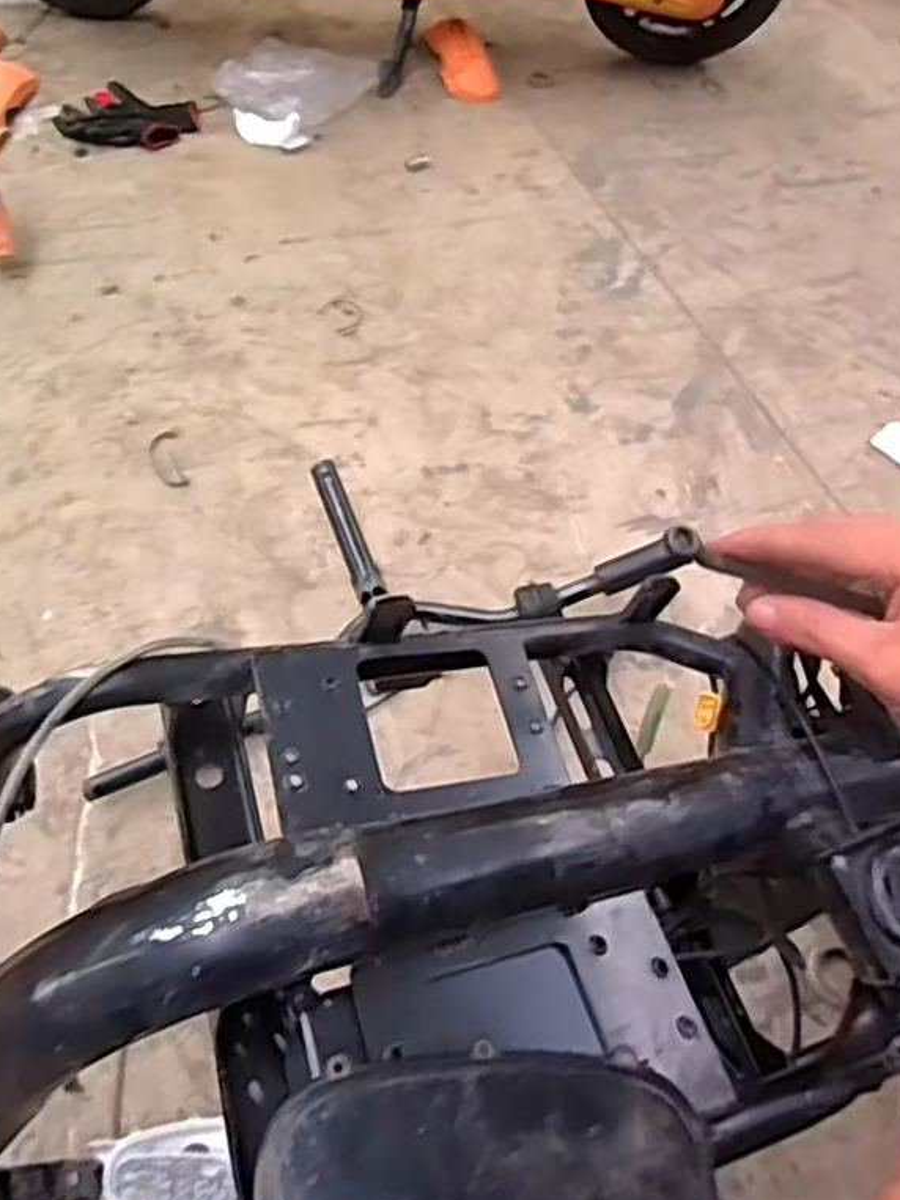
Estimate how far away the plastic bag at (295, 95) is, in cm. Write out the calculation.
Edges: (212, 82), (377, 82)
Actual size ≈ 29.4 cm
Apparent size = 377 - 212 = 165 px
Focal length ≈ 910 px
Distance from the camera = focal length · actual size / apparent size = 910 · 29.4 / 165 = 162.1 cm
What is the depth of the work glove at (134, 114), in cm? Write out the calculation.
Edges: (52, 120), (200, 127)
Actual size ≈ 25.5 cm
Apparent size = √((200 - 52)² + (127 - 120)²) = 148 px
Distance from the camera = focal length · actual size / apparent size = 910 · 25.5 / 148 = 156.8 cm
